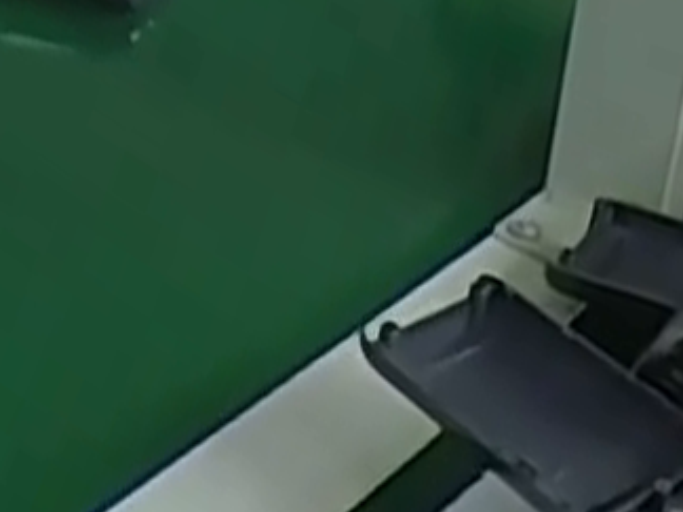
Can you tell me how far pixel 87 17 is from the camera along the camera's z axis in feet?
2.032

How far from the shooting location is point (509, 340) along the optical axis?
0.391 m

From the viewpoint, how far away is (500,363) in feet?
1.254

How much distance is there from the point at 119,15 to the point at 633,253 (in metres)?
0.238

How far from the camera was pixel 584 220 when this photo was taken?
1.566 ft

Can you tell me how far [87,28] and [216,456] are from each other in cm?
27.0

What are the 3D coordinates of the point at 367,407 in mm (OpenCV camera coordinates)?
(7, 37, 409)

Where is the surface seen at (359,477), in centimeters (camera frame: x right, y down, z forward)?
(0.4, 5.2, 39.3)

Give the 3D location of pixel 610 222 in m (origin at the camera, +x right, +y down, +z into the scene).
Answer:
(0.077, -0.010, 0.466)

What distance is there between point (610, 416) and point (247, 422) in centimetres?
9.4

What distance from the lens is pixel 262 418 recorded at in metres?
0.412

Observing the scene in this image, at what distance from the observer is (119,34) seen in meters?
0.628

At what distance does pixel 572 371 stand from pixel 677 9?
13.1 cm

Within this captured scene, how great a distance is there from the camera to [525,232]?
0.486 meters

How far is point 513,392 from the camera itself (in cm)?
37.5

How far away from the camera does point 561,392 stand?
1.227 ft
